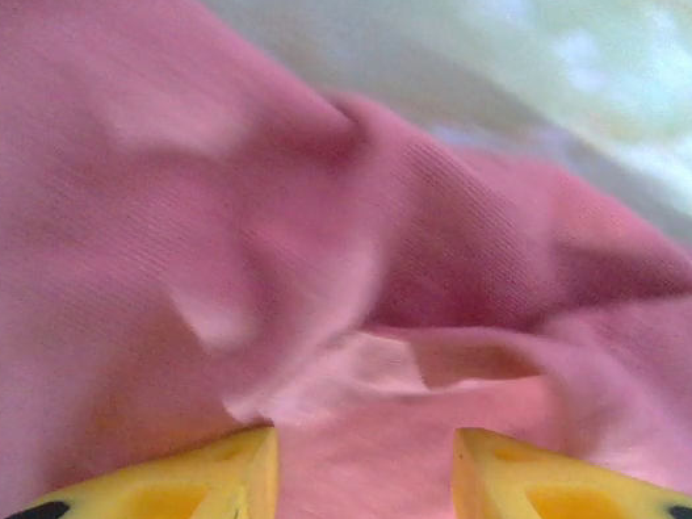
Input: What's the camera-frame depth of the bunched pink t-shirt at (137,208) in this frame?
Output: 8.0 cm
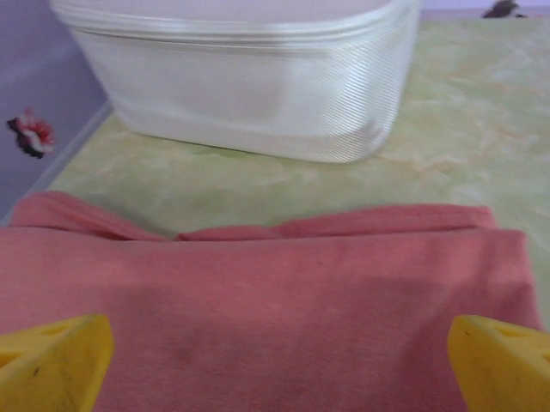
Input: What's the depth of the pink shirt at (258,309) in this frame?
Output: 12.9 cm
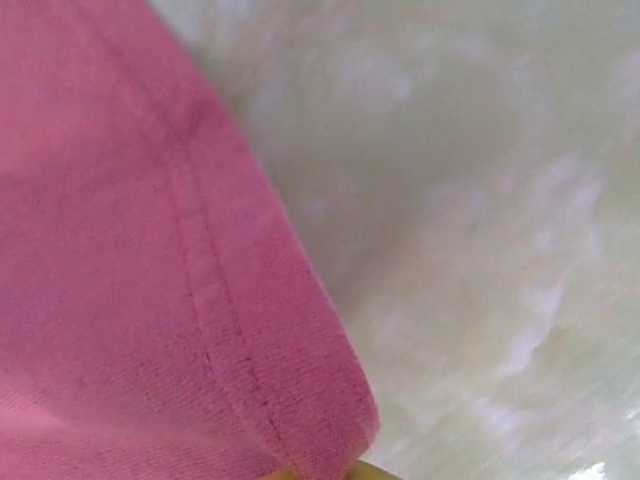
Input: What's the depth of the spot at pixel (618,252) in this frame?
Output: 13.3 cm
